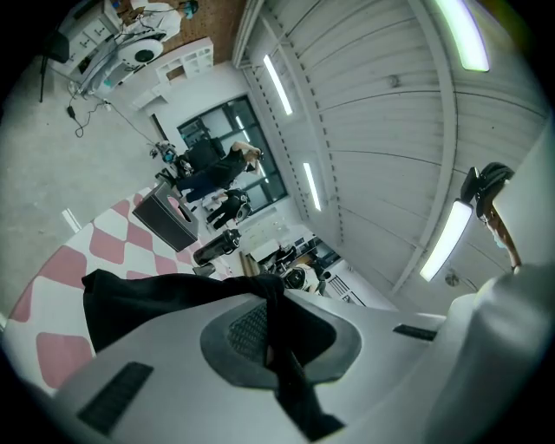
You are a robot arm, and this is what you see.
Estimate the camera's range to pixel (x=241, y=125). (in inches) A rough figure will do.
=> Roughly 124 inches.
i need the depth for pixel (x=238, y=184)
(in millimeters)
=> Roughly 3746 millimeters.
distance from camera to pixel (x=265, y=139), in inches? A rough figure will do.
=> Roughly 141 inches.
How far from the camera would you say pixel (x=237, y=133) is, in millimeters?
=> Roughly 3205 millimeters.
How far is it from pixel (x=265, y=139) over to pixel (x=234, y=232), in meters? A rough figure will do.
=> Roughly 4.00 meters.
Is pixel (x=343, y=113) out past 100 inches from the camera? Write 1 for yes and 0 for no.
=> 0
